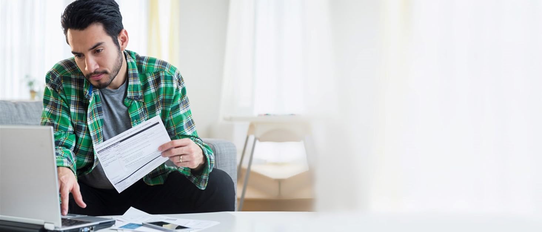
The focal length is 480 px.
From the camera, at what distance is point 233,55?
3.94 m

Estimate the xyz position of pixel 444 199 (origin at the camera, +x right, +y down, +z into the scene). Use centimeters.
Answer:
(90, 43, 248)

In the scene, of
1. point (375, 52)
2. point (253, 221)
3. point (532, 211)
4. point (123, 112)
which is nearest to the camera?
point (253, 221)

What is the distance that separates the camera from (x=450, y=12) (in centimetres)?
250

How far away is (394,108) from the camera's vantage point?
2.78m

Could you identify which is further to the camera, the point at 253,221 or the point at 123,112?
the point at 123,112

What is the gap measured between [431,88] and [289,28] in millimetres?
1226

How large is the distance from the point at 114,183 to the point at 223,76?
9.56 feet

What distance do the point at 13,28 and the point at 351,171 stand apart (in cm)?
236

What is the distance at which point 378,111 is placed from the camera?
2.83 meters

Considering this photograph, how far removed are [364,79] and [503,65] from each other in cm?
87

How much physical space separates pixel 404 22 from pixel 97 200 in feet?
6.46

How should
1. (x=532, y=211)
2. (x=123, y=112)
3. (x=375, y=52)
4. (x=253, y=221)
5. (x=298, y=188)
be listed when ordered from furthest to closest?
(x=298, y=188), (x=375, y=52), (x=532, y=211), (x=123, y=112), (x=253, y=221)

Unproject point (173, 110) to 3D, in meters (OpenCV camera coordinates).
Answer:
(-0.31, -0.02, 1.53)

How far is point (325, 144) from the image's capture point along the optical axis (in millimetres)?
3137

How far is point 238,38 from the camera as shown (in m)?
3.88

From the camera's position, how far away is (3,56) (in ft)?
10.0

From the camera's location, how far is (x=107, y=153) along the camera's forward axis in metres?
1.15

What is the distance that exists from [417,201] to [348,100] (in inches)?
30.7

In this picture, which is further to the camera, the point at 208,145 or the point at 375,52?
the point at 375,52

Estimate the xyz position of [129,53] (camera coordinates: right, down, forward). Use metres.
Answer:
(-0.47, -0.21, 1.59)

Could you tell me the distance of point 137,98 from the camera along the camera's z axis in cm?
151

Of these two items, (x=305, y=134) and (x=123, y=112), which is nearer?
(x=123, y=112)
